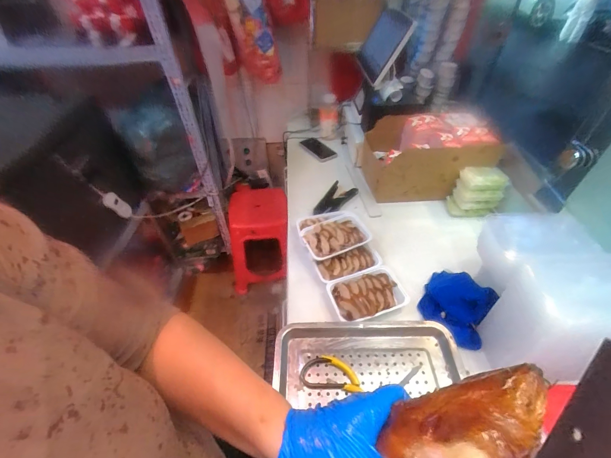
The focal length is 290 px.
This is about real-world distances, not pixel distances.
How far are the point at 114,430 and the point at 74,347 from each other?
0.198ft

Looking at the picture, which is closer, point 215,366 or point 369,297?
point 215,366

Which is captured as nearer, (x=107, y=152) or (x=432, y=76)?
(x=432, y=76)

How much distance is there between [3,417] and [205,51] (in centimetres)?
135.8

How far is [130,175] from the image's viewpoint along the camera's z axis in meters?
1.24

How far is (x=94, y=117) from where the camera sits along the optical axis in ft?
3.69

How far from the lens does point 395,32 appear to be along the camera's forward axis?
1.00m

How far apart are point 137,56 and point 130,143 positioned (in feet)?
1.02

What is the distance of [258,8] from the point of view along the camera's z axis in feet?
3.02

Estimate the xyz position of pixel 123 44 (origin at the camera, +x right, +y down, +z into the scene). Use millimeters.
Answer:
(-620, -629, 986)

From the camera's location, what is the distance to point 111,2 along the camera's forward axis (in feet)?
2.91

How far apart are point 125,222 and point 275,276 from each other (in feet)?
2.24

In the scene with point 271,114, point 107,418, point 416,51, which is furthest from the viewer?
point 271,114

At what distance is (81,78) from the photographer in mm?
1063

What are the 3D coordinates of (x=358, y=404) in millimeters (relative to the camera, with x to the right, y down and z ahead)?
(46, 154, 254)

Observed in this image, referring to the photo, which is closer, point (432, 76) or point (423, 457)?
point (423, 457)

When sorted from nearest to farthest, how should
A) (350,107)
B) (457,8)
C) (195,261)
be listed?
1. (457,8)
2. (350,107)
3. (195,261)

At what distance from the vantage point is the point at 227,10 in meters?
1.01

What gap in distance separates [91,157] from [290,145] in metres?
0.81

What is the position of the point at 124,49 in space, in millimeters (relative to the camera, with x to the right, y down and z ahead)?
(-633, -628, 1016)

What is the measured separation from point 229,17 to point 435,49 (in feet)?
2.40

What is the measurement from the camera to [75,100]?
3.628 ft

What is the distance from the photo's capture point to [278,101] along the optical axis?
1.38m
